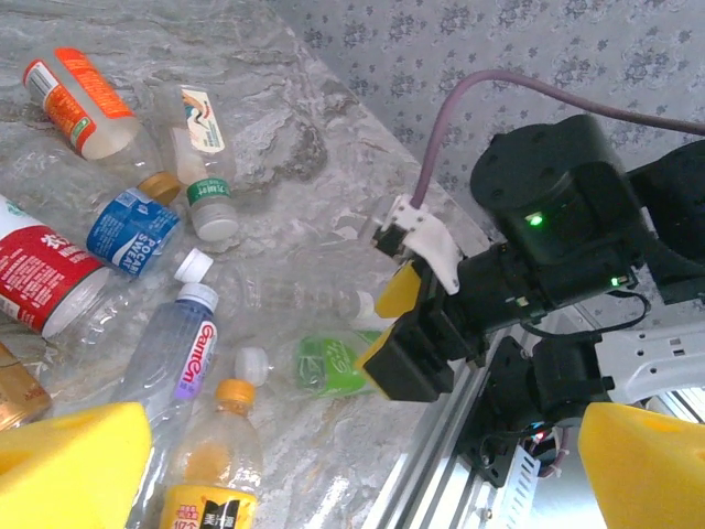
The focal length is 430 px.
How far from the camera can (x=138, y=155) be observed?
402 millimetres

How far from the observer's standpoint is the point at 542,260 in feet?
0.819

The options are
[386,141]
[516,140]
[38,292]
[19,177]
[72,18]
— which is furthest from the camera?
[386,141]

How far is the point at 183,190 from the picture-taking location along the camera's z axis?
16.46 inches

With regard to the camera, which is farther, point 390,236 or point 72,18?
point 72,18

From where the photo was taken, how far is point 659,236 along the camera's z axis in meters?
0.243

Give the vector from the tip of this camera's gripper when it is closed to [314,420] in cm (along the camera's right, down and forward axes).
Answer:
(-4.2, 11.0, 31.0)

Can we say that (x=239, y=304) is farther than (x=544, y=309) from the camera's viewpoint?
Yes

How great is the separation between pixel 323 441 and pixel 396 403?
0.096 meters

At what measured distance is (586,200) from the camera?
221 millimetres

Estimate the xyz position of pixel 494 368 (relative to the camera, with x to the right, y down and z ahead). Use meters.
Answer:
(0.170, 0.129, 0.538)

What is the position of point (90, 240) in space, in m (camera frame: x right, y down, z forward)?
(-0.205, -0.019, 0.329)

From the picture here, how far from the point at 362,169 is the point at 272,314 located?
0.276 meters

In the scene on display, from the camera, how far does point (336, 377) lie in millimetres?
372

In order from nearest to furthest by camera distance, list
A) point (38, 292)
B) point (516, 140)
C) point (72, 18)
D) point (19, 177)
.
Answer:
point (516, 140) → point (38, 292) → point (19, 177) → point (72, 18)

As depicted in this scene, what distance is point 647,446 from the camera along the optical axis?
0.072 metres

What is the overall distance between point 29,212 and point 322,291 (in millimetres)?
273

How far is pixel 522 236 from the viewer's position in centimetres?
23.4

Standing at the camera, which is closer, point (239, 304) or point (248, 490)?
point (248, 490)

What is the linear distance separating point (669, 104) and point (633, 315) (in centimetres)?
34.2

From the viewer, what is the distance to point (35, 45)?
1.408 ft

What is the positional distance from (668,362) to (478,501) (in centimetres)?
23.6

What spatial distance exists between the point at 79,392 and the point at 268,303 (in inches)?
6.87

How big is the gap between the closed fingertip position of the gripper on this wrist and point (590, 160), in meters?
0.175

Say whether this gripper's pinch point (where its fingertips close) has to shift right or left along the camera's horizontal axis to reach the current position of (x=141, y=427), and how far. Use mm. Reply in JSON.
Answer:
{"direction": "left", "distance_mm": 48}

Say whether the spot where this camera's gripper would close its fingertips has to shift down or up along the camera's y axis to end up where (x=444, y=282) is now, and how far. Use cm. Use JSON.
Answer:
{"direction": "up", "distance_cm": 2.3}

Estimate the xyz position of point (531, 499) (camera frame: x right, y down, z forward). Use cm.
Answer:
(20.2, 27.3, 49.9)
